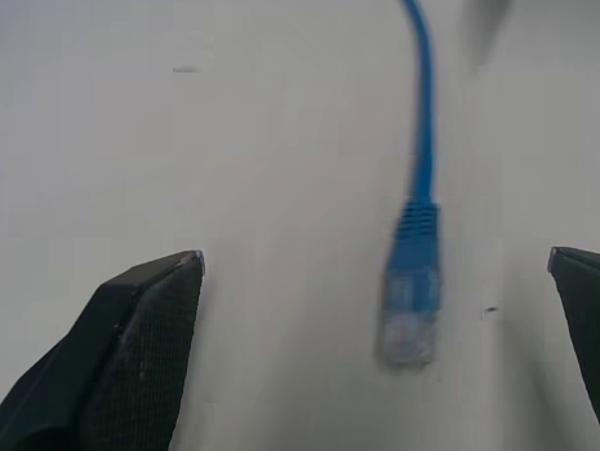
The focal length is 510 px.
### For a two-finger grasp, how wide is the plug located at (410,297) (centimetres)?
approx. 1.4 centimetres

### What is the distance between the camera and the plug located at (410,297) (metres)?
approx. 0.122 metres

